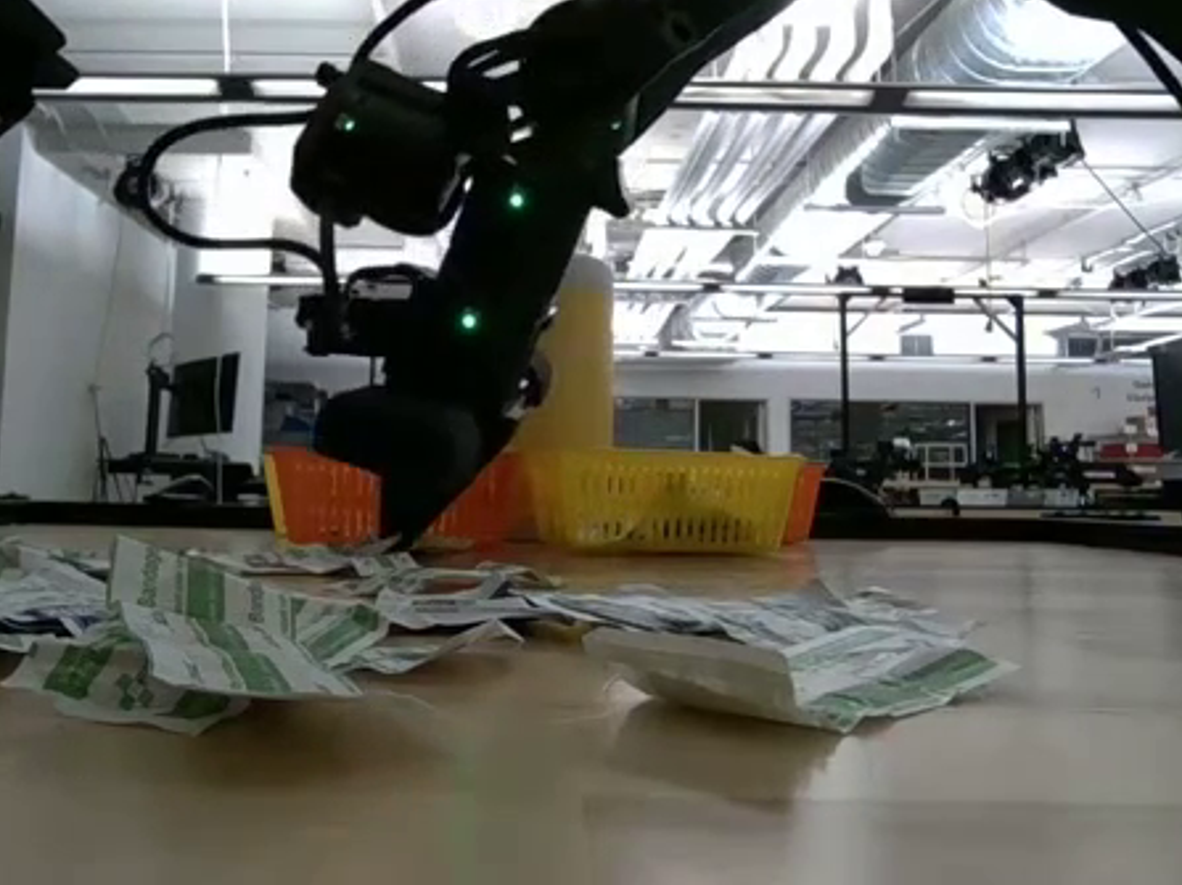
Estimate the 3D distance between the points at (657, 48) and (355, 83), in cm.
13.8
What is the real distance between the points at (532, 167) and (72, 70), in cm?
21.0
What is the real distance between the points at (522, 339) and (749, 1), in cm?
18.4
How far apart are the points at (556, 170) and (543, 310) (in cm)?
6.5
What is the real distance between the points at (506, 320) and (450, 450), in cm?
7.6
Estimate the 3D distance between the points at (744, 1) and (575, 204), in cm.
12.2
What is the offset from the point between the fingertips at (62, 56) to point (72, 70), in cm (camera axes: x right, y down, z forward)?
0.0, 0.3, 0.8
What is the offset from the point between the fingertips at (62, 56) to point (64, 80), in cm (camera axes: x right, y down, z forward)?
-0.2, 0.8, 0.6
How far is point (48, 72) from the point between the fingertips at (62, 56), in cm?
1.1
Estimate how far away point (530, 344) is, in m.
0.410
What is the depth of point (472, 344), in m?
0.397
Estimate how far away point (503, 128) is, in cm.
40.2
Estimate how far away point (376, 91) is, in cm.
39.8
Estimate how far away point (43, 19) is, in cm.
36.5
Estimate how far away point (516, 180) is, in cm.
37.4
